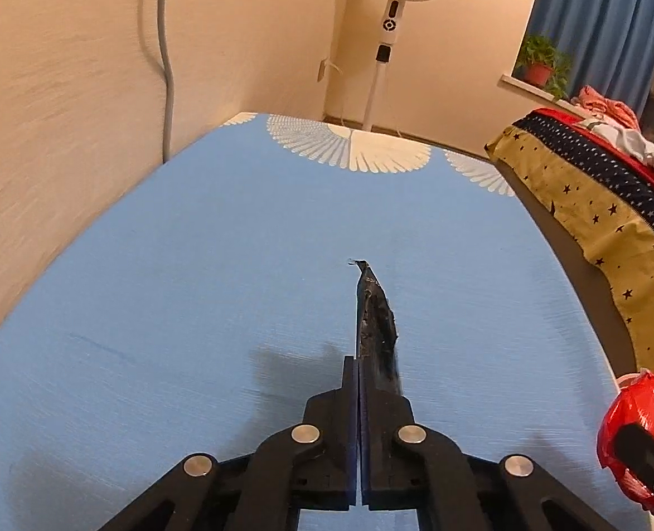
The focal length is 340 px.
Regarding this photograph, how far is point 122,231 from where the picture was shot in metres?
0.258

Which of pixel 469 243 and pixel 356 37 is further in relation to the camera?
pixel 356 37

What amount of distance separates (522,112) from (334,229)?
1.509 m

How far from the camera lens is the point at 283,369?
19.4 centimetres

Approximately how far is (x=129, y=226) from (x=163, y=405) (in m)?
0.173

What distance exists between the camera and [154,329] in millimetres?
198

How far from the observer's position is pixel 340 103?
1446 mm

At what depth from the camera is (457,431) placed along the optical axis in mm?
171

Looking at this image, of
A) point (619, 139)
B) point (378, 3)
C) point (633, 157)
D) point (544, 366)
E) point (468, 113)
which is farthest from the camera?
point (468, 113)

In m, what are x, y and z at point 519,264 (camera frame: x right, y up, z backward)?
(0.197, 0.003, -0.314)

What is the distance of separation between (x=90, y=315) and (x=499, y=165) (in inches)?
47.77

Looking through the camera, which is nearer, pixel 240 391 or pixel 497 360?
pixel 240 391

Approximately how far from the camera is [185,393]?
0.169m

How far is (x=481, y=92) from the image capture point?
1.297 m

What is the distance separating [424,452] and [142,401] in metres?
0.157

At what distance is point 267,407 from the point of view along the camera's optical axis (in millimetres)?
173

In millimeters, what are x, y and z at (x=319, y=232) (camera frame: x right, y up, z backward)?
(-7, 29, -307)

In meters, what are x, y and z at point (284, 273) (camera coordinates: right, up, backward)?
(-0.032, -0.006, -0.258)

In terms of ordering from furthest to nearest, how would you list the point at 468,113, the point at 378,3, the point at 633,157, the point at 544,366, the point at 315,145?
1. the point at 468,113
2. the point at 378,3
3. the point at 633,157
4. the point at 315,145
5. the point at 544,366

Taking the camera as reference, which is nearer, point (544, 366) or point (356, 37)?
point (544, 366)

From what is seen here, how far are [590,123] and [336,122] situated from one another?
1065mm

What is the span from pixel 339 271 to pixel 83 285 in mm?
201

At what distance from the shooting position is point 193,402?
167 millimetres
